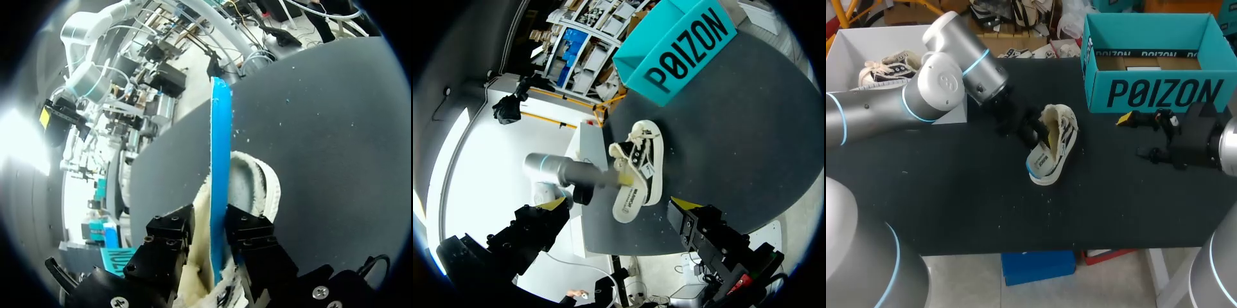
From the camera, how far is the spot at (x=148, y=184)?
Options: 166.4 cm | 79.0 cm | 37.6 cm
Answer: 37.6 cm
Distance from camera to the spot at (x=177, y=192): does it exceed 10 cm?
Options: No | Yes
Answer: Yes
I need to know if the spot at (x=136, y=84) is closer than 300 cm to the camera.
Options: Yes | No
Answer: Yes
For this image, determine the depth of the spot at (x=297, y=103).
Options: 6.6 cm | 13.5 cm | 28.0 cm
Answer: 13.5 cm
Please compute the straight-line distance between the spot at (x=148, y=184) and the spot at (x=314, y=109).
Options: 42.6 cm | 81.3 cm | 22.3 cm | 155.0 cm
Answer: 42.6 cm
farther from camera: the spot at (x=136, y=114) or the spot at (x=308, y=148)?
Options: the spot at (x=308, y=148) | the spot at (x=136, y=114)
Answer: the spot at (x=136, y=114)
Quick one: depth of the spot at (x=314, y=109)?
Options: 24.6 cm | 11.9 cm
Answer: 11.9 cm
